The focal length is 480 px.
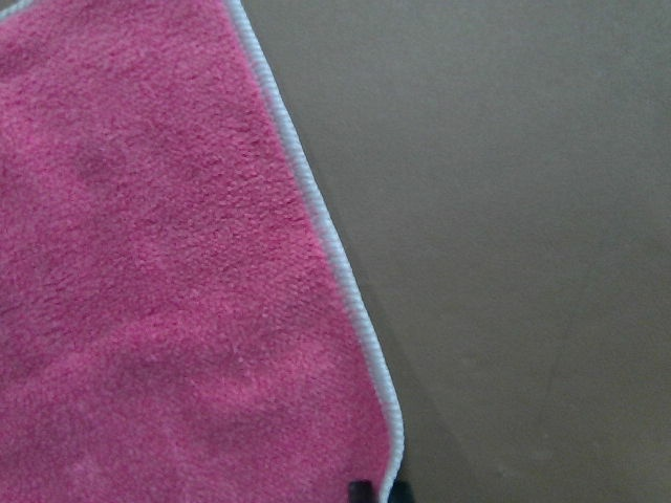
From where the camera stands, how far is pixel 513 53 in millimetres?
161

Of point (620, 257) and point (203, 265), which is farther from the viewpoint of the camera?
point (203, 265)

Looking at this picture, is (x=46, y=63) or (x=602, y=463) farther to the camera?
(x=46, y=63)

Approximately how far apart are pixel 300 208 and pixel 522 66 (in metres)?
0.088

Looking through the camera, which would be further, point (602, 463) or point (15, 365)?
point (15, 365)

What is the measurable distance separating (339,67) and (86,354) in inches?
5.49

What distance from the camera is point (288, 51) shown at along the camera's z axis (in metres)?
0.173

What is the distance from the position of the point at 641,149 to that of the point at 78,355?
207 mm

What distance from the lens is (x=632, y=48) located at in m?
0.155

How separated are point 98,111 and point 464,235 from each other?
5.64 inches

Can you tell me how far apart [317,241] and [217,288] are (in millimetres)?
40

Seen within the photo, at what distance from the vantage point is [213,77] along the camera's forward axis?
0.581ft

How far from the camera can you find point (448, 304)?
16.1cm

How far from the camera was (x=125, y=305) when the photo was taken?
0.178 m

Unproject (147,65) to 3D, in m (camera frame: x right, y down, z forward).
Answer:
(-0.071, -0.069, 0.181)

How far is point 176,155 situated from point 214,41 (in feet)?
0.145

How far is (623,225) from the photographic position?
0.154 m

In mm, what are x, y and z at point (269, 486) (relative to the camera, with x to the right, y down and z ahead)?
(-23, 81, 166)

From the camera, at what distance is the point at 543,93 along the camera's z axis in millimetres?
159

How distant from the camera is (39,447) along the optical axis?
181 mm

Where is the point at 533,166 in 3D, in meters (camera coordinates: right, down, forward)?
(0.064, -0.027, 0.159)
